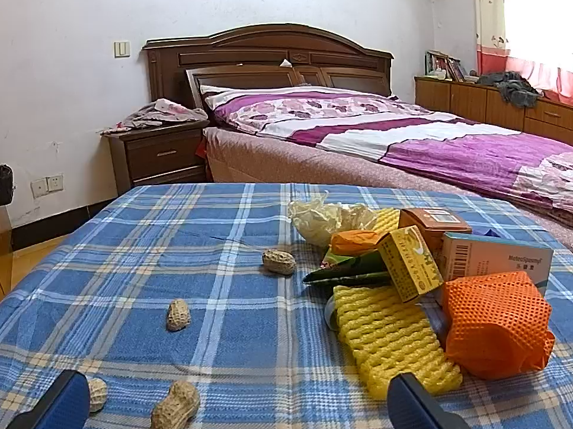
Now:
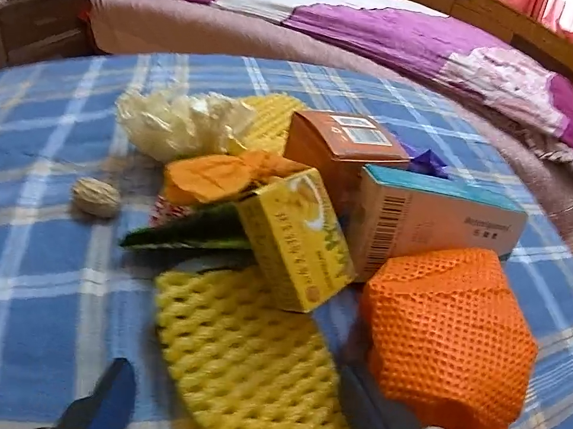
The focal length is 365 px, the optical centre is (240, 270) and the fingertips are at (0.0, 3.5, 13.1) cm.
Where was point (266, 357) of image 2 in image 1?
[395, 327]
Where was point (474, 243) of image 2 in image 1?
[515, 270]
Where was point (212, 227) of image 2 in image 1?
[361, 266]
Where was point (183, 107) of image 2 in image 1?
[335, 208]
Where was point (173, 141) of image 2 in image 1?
[329, 229]
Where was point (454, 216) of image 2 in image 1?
[501, 255]
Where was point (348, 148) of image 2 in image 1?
[434, 224]
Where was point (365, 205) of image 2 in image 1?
[446, 254]
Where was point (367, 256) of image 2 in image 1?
[450, 277]
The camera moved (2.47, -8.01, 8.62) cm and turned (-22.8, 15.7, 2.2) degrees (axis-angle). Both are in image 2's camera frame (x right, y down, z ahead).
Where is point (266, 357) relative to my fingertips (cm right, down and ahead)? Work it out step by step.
In image 1: (395, 327)
Lens distortion: large, but it has little effect on this depth
With the camera's turn undone = (395, 327) rotated by (22.8, -15.7, -2.2) degrees = (287, 176)
Parallax in y = 176 − 357 = -181 px
Pixels from centre = 176 − 270 = -94 px
Depth = (focal length × move down − pixels from centre × move ahead) / parallax = (365 × (-8.01) − (-94) × 8.62) / (-181) = (-2923.65 − (-810.28)) / (-181) = -2113.37 / (-181) = 11.7 cm
Right of the camera = (x − centre x) × depth / focal length = (266 − 240) × 11.7 / 365 = 0.8 cm
Down from the camera = (y − centre y) × depth / focal length = (357 − 270) × 11.7 / 365 = 2.8 cm
From the fingertips = (right, down, depth) − fingertips = (0.8, 2.8, 11.7) − (0.0, 3.5, 13.1) = (0.8, -0.7, -1.4) cm
If I closed now, would that point be between the fingertips? yes
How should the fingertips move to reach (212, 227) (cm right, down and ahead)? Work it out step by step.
In image 1: (361, 266)
Lens distortion: small
With the camera's turn undone = (361, 266) rotated by (22.8, -15.7, -2.2) degrees = (258, 112)
Parallax in y = 112 − 227 = -115 px
Pixels from centre = 112 − 270 = -158 px
Depth = (focal length × move down − pixels from centre × move ahead) / parallax = (365 × (-8.01) − (-158) × 8.62) / (-115) = (-2923.65 − (-1361.96)) / (-115) = -1561.69 / (-115) = 13.6 cm
Right of the camera = (x − centre x) × depth / focal length = (212 − 240) × 13.6 / 365 = -1.0 cm
Down from the camera = (y − centre y) × depth / focal length = (227 − 270) × 13.6 / 365 = -1.6 cm
From the fingertips = (right, down, depth) − fingertips = (-1.0, -1.6, 13.6) − (0.0, 3.5, 13.1) = (-1.0, -5.1, 0.5) cm
If I closed now, would that point be between the fingertips? no
